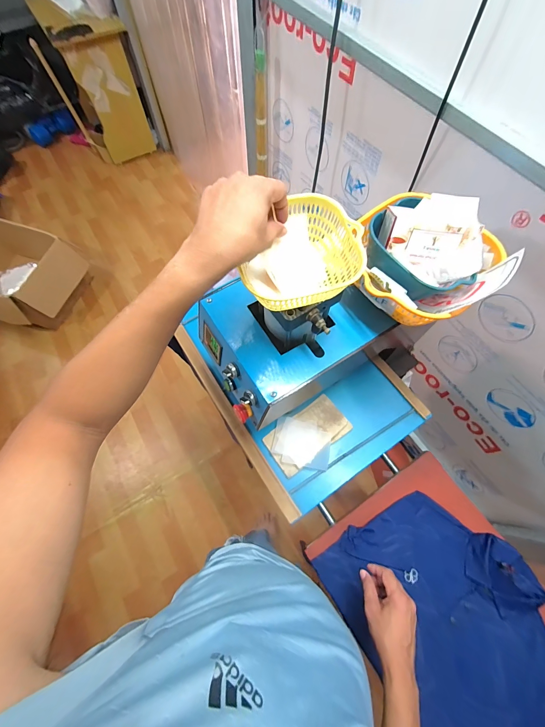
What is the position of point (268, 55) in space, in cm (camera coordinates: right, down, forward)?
(-1.3, -99.7, 94.9)

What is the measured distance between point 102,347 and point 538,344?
887 millimetres

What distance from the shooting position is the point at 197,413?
1.583 meters

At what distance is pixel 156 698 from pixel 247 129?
1.532 m

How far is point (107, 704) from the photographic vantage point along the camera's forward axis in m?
0.173

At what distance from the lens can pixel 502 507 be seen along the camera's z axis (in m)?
1.051

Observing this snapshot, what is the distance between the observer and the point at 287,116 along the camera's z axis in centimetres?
105.1

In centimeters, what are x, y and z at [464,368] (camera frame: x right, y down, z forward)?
(60.0, 1.6, 91.4)

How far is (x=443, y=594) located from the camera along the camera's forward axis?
627mm

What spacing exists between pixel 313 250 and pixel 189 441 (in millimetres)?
1306

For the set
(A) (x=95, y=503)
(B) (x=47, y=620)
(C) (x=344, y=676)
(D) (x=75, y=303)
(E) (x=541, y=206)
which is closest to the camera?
(B) (x=47, y=620)

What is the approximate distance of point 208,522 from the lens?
137.1 cm

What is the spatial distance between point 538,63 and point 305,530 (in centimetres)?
146.0

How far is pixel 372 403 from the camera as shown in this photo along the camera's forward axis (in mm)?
696

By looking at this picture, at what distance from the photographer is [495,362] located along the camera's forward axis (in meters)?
0.810

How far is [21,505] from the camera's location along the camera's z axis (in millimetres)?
222

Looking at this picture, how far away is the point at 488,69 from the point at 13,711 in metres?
0.938

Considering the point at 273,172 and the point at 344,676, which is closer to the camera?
the point at 344,676

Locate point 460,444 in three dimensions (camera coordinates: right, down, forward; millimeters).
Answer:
(724, 311, 1127)

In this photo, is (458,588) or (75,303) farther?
(75,303)

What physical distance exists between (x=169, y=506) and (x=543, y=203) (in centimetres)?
163.9

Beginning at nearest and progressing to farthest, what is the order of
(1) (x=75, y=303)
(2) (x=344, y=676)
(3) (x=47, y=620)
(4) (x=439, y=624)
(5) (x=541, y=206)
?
(3) (x=47, y=620) → (2) (x=344, y=676) → (5) (x=541, y=206) → (4) (x=439, y=624) → (1) (x=75, y=303)
